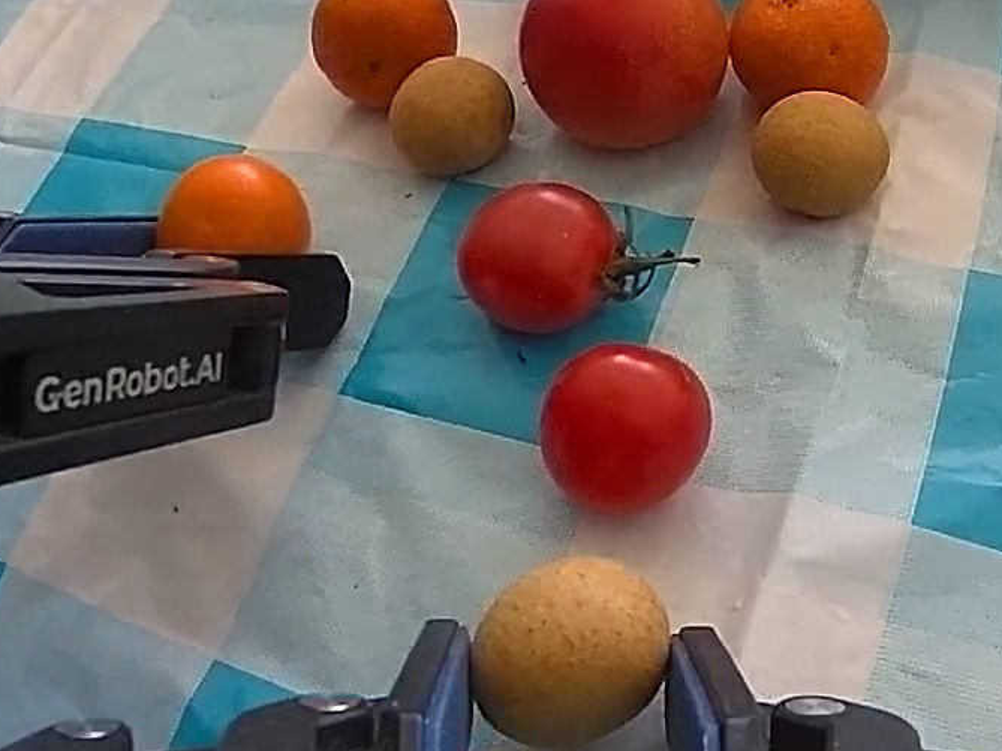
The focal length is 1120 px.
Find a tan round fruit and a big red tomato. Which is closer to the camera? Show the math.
Tan round fruit: pixel (572, 646), depth ~ 13.3 cm
Big red tomato: pixel (623, 38), depth ~ 20.9 cm
Depths: 13.3 < 20.9
Closer to the camera: tan round fruit
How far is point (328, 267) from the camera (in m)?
0.199
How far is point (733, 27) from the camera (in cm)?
21.9
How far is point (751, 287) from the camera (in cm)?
20.9
